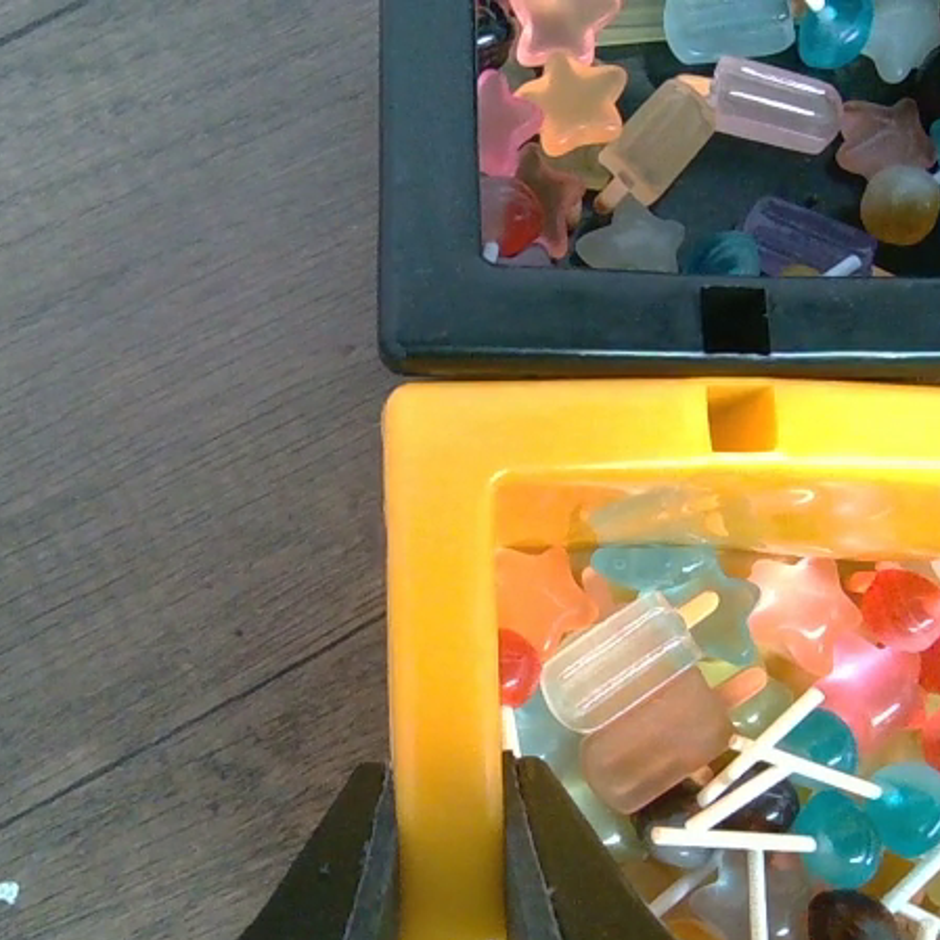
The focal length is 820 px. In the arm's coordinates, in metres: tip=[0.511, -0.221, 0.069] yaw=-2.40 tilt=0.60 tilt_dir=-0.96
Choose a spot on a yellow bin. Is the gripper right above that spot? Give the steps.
Yellow bin: pixel (440, 543)
Where the gripper would land: (453, 808)
Offset right in the image ≈ -0.004 m
Offset up in the image ≈ 0.028 m
Image right, in the arm's axes = (cos(yaw), sin(yaw)) = (cos(-2.40), sin(-2.40)) = (-0.737, -0.675)
Image up, in the arm's axes = (-sin(yaw), cos(yaw)) = (0.675, -0.737)
Move = offset right · image right + offset up · image up = -0.004 · (-0.737, -0.675) + 0.028 · (0.675, -0.737) = (0.022, -0.018) m
Goal = tip + move = (0.511, -0.221) + (0.022, -0.018) = (0.533, -0.239) m
Length of the move = √(0.022² + (-0.018)²) = 0.028 m
Lined up (within 0.02 m)? 0.028 ≥ 0.02, so no
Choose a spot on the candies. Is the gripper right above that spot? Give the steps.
Candies: pixel (777, 691)
Where the gripper would land: (453, 808)
Offset right in the image ≈ 0.057 m
Offset up in the image ≈ 0.010 m
Image right, in the arm's axes = (cos(yaw), sin(yaw)) = (cos(-2.40), sin(-2.40)) = (-0.737, -0.675)
Image up, in the arm's axes = (-sin(yaw), cos(yaw)) = (0.675, -0.737)
Move = offset right · image right + offset up · image up = 0.057 · (-0.737, -0.675) + 0.010 · (0.675, -0.737) = (-0.035, -0.046) m
Goal = tip + move = (0.511, -0.221) + (-0.035, -0.046) = (0.476, -0.267) m
Length of the move = √((-0.035)² + (-0.046)²) = 0.058 m
Lined up (within 0.02 m)? 0.058 ≥ 0.02, so no
